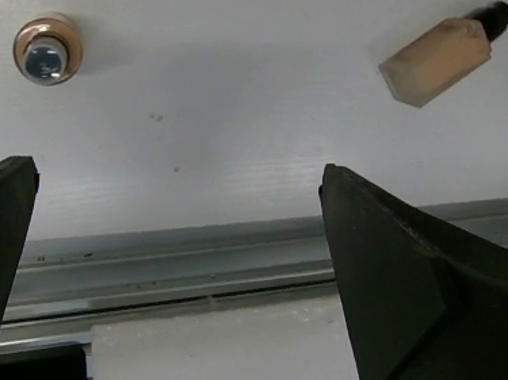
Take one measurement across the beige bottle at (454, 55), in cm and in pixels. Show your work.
Real span ≈ 3.9 cm
Endpoints: (435, 28), (466, 73)
Span in pixels = √((466 − 435)² + (73 − 28)²) = 55 px
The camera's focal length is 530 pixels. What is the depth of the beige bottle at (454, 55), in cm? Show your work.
Depth = focal length × real span ÷ span in pixels = 530 × 3.9 ÷ 55 = 37.6 cm
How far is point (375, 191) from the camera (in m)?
0.12
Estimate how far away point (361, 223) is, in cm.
11.4
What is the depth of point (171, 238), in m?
0.38
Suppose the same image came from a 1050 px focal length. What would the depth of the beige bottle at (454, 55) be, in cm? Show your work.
Depth = focal length × real span ÷ span in pixels = 1050 × 3.9 ÷ 55 = 74.5 cm
